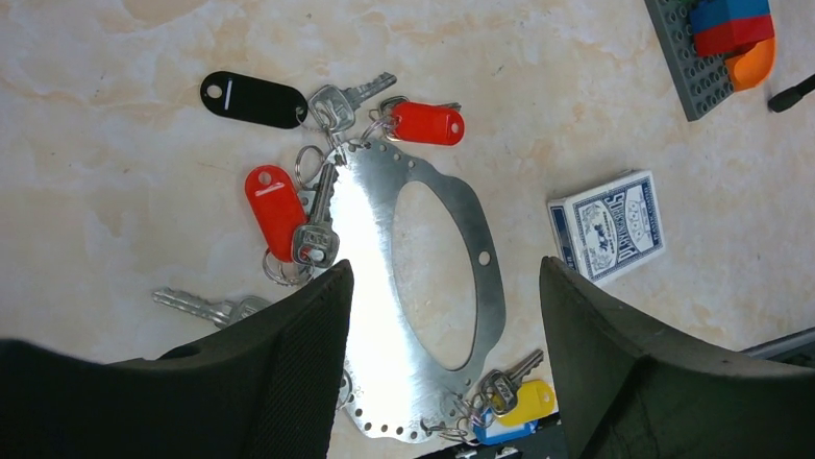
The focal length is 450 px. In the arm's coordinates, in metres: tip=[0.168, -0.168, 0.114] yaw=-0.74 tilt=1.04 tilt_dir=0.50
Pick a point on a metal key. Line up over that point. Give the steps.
Metal key: at (317, 240)
Spot straight below the gripper: (351, 258)
Offset right in the picture ≈ -0.019 m
Offset up in the picture ≈ 0.009 m
Picture right, in the arm's axes = (cos(yaw), sin(yaw)) = (cos(-0.74), sin(-0.74)) = (0.738, -0.674)
Picture up, in the arm's axes = (-sin(yaw), cos(yaw)) = (0.674, 0.738)
Move = offset right · picture right + offset up · picture up = -0.019 · (0.738, -0.674) + 0.009 · (0.674, 0.738) = (-0.008, 0.019) m
Goal = tip + move = (0.168, -0.168) + (-0.008, 0.019) = (0.160, -0.149) m
Length of the move = √((-0.008)² + 0.019²) = 0.021 m
Lined up before the move (within 0.02 m)? 0.021 ≥ 0.02, so no
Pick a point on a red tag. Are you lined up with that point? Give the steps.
Red tag: at (271, 193)
Spot straight below the gripper: (351, 258)
Offset right in the picture ≈ -0.043 m
Offset up in the picture ≈ 0.031 m
Picture right, in the arm's axes = (cos(yaw), sin(yaw)) = (cos(-0.74), sin(-0.74)) = (0.738, -0.674)
Picture up, in the arm's axes = (-sin(yaw), cos(yaw)) = (0.674, 0.738)
Move = offset right · picture right + offset up · picture up = -0.043 · (0.738, -0.674) + 0.031 · (0.674, 0.738) = (-0.011, 0.052) m
Goal = tip + move = (0.168, -0.168) + (-0.011, 0.052) = (0.157, -0.116) m
Length of the move = √((-0.011)² + 0.052²) = 0.053 m
Lined up (within 0.02 m)? 0.053 ≥ 0.02, so no
